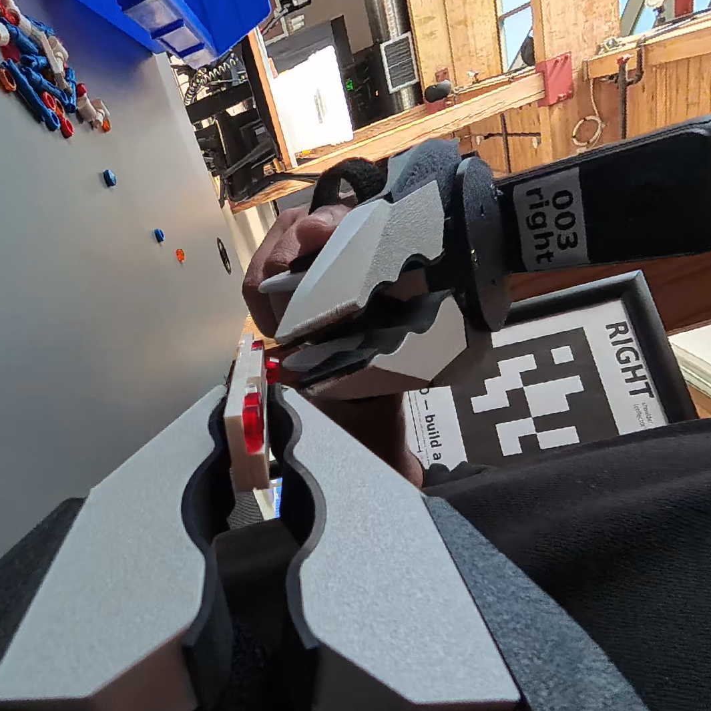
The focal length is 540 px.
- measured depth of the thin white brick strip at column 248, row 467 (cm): 11.0
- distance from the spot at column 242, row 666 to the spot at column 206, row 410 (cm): 12.4
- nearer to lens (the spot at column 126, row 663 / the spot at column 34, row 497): spot at column 126, row 663
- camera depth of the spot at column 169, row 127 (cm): 45.8
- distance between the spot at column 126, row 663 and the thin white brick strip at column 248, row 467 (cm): 5.5
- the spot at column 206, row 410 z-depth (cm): 11.9
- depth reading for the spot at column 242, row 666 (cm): 18.4
